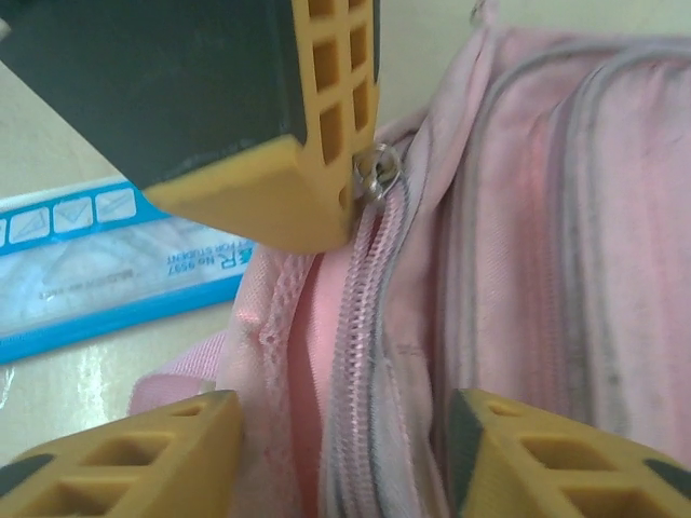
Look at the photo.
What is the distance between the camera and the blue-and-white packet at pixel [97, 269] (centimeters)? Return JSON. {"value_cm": 20.2}
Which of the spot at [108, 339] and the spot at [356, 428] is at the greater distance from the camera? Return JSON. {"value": "spot at [108, 339]"}
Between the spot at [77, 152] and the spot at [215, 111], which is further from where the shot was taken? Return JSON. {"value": "spot at [77, 152]"}
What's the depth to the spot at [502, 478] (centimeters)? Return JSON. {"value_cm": 6.4}
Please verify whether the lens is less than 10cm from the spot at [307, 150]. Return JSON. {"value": true}
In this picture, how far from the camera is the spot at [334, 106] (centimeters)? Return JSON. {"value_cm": 7.9}
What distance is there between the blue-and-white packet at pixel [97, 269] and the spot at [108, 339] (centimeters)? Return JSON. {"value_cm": 3.4}
